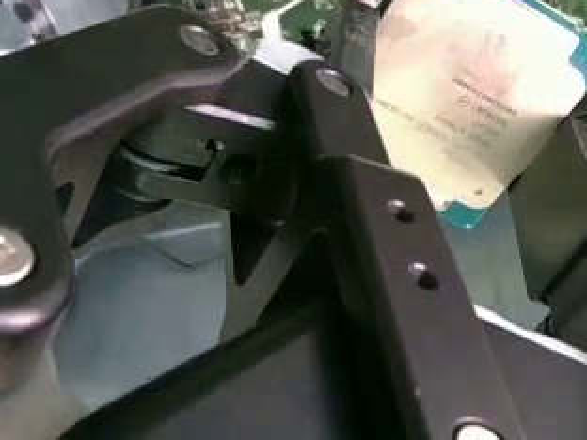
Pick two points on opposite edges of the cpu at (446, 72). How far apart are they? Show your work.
Physical span ≈ 4.3 cm
Endpoints: (376, 23), (545, 142)
Span in pixels = √((545 - 376)² + (142 - 23)²) = 207 px
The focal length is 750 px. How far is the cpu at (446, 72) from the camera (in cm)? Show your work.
Depth = focal length × physical span / span in pixels = 750 × 4.3 / 207 = 15.6 cm
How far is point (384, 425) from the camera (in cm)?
6.4
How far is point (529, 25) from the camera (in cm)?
14.1
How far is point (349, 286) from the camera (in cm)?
7.8
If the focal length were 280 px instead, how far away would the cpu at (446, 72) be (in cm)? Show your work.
Depth = focal length × physical span / span in pixels = 280 × 4.3 / 207 = 5.8 cm
